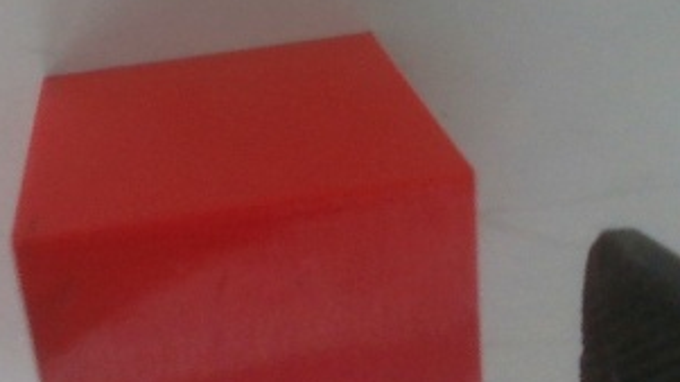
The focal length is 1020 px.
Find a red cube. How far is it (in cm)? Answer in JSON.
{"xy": [245, 227], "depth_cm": 11.1}
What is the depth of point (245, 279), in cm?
11.3
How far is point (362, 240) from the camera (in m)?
0.114
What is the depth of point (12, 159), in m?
0.159
